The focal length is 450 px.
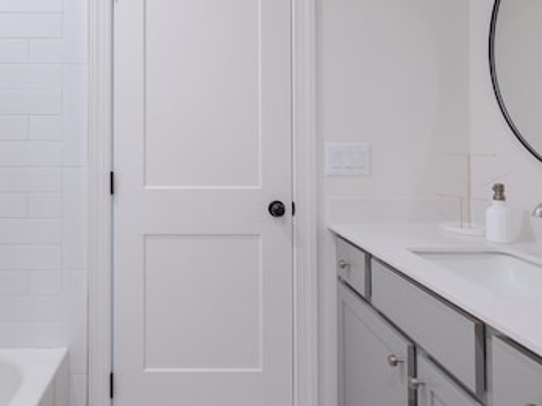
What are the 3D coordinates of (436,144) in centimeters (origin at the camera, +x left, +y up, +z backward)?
(-65, 25, -199)

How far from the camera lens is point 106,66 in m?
1.66

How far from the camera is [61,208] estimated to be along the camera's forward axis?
1.68m

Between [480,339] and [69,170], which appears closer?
[480,339]

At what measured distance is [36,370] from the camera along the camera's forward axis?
1531 millimetres

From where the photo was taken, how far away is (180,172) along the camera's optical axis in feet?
5.85

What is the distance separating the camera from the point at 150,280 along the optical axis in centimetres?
178

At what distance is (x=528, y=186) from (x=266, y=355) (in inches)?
44.6

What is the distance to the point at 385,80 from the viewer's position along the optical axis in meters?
1.92

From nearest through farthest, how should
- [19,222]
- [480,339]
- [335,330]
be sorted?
[480,339] → [19,222] → [335,330]

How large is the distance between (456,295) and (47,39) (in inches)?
63.5

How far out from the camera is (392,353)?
56.5 inches

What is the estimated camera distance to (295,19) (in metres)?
1.82

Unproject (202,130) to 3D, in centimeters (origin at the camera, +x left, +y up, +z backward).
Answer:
(29, 30, -178)

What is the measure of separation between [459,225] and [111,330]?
1413 mm

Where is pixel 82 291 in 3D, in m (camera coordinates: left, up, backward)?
(0.76, -0.35, -1.71)

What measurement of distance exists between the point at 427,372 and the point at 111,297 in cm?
113

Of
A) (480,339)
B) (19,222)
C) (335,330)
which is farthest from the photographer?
(335,330)

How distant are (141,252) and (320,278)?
0.74 meters

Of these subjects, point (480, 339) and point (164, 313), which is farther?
point (164, 313)

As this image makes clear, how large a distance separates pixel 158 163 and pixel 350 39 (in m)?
0.93

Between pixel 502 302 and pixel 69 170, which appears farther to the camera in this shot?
pixel 69 170

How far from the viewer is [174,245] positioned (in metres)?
1.79
